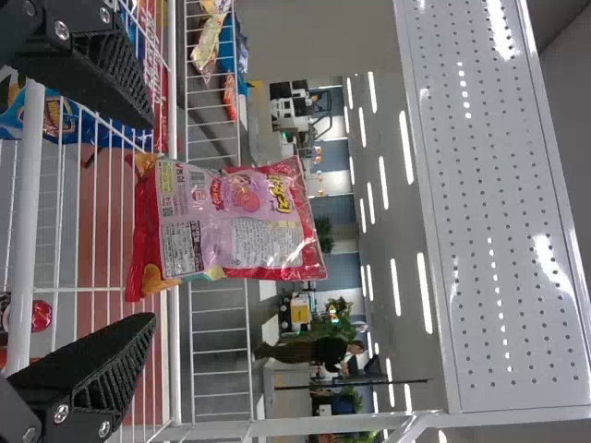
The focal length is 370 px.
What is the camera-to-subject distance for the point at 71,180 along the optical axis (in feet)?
1.47

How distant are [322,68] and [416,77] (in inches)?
80.07

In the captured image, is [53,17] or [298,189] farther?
[298,189]

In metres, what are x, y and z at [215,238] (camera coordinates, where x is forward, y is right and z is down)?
(0.399, -0.092, 0.021)

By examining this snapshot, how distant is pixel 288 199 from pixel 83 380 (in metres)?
0.38

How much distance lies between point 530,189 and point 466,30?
250mm

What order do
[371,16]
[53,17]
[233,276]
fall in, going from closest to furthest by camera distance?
[53,17], [233,276], [371,16]

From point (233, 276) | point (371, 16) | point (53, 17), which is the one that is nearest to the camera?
point (53, 17)

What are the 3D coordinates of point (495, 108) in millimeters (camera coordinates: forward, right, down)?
(498, 270, -154)

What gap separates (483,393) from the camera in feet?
1.45

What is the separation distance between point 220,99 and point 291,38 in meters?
0.82

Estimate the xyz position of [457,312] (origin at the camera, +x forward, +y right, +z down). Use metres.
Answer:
(0.458, 0.200, 0.118)

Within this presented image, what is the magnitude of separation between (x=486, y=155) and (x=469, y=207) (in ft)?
0.25

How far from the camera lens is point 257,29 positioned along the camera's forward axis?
1972 millimetres

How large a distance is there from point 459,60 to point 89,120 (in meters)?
0.51

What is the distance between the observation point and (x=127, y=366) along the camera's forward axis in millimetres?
131

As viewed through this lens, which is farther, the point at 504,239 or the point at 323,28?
the point at 323,28

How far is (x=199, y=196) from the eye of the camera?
1.330 feet

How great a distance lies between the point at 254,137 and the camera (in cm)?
639.4

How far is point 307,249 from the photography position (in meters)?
0.47

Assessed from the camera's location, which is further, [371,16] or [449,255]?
[371,16]

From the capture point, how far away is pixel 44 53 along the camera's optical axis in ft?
0.35

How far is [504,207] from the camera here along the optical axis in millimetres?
472
